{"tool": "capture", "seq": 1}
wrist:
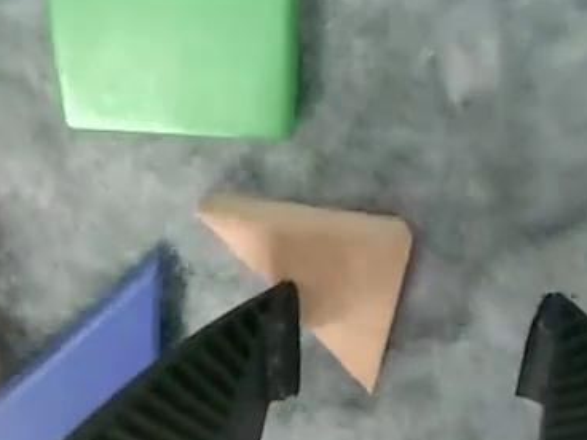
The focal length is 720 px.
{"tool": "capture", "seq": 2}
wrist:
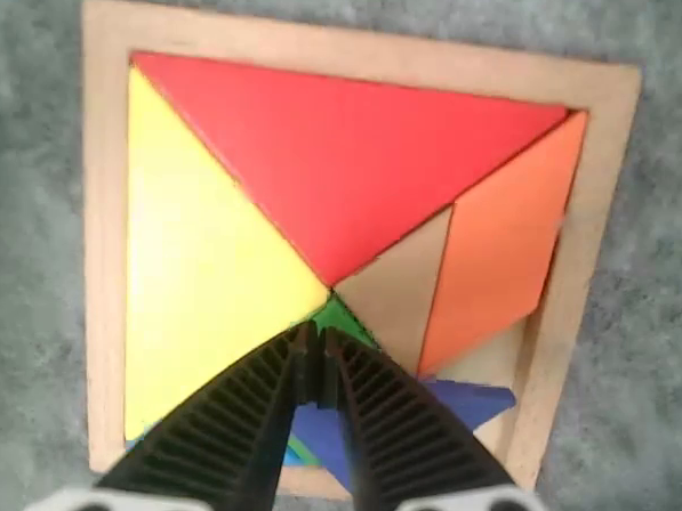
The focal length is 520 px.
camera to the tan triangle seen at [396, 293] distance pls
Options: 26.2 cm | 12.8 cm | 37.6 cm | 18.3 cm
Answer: 12.8 cm
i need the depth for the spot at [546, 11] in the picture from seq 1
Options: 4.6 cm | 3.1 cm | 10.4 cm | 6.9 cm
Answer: 10.4 cm
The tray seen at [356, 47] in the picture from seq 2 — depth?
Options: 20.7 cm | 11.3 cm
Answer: 11.3 cm
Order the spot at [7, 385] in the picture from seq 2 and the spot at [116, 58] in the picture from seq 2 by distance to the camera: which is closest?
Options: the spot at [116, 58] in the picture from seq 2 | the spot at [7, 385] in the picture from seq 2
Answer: the spot at [116, 58] in the picture from seq 2
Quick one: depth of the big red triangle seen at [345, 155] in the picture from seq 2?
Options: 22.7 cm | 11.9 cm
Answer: 11.9 cm
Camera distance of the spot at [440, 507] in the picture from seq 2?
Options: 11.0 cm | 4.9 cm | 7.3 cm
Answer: 7.3 cm
